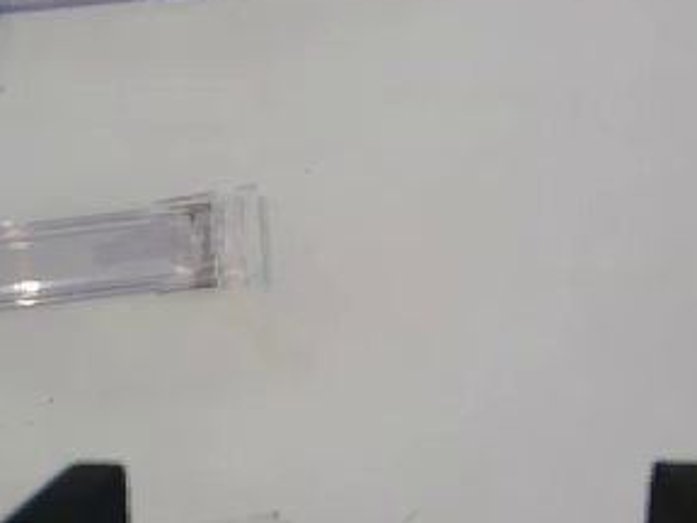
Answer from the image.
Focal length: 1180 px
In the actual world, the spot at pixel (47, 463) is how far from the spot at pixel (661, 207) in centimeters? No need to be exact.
22
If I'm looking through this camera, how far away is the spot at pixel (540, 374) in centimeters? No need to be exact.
37
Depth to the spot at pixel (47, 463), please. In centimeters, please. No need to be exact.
36
